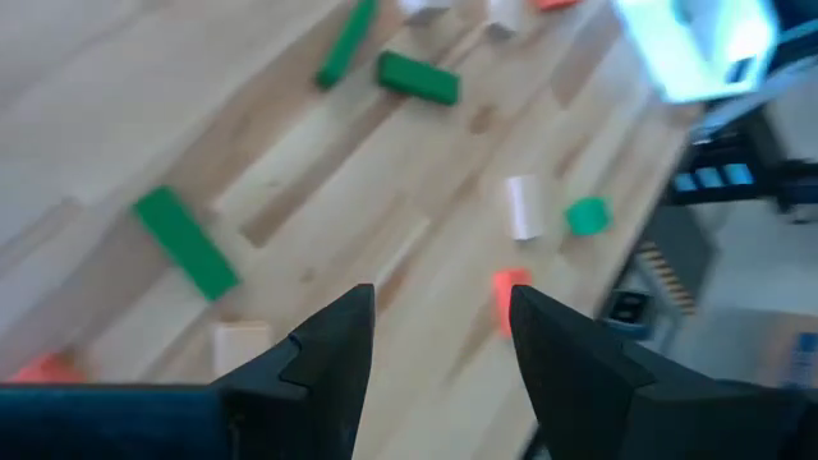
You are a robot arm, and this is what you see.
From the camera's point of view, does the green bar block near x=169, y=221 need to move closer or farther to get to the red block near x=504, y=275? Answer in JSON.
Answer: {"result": "farther"}
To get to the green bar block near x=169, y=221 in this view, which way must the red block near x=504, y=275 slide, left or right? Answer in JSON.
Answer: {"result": "left"}
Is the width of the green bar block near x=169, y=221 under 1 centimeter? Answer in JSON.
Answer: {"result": false}
